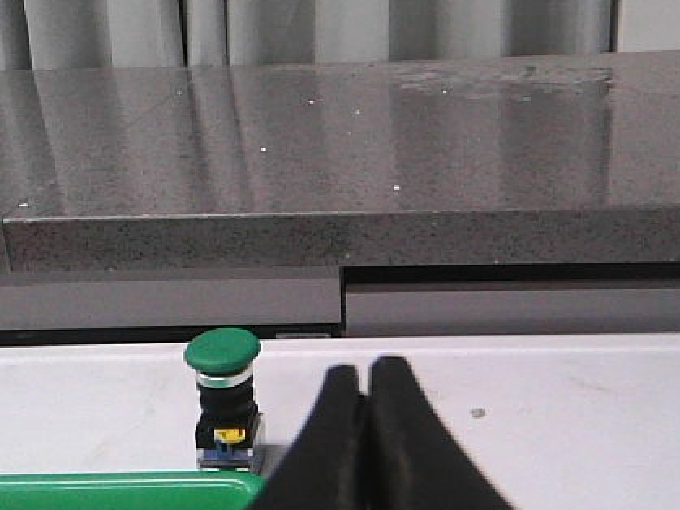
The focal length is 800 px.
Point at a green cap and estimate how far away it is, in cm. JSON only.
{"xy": [221, 351], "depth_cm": 41.0}
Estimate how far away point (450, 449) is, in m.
0.088
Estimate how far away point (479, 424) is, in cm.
47.2
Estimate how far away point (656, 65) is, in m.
1.010
